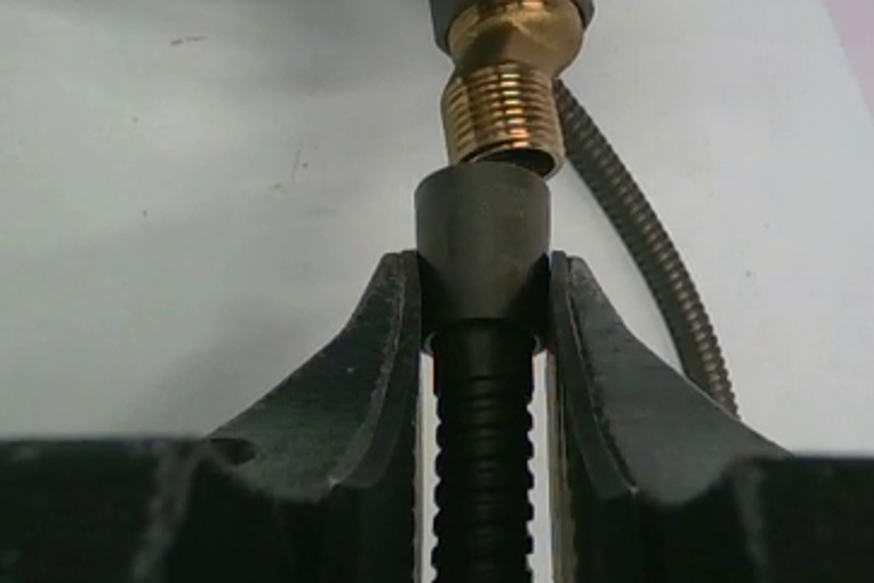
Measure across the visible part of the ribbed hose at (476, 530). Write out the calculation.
Real span: about 1.2 cm
Edge pixels: (437, 530), (529, 532)
Apparent span = sqrt((529 - 437)^2 + (532 - 530)^2) = 92 px
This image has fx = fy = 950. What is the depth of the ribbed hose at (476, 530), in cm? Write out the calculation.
Depth = focal length * real span / apparent span = 950 * 1.2 / 92 = 12.4 cm
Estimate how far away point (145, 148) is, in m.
0.204
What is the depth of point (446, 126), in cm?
15.9
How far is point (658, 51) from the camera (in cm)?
39.4
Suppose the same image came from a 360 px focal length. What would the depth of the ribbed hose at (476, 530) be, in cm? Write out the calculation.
Depth = focal length * real span / apparent span = 360 * 1.2 / 92 = 4.7 cm
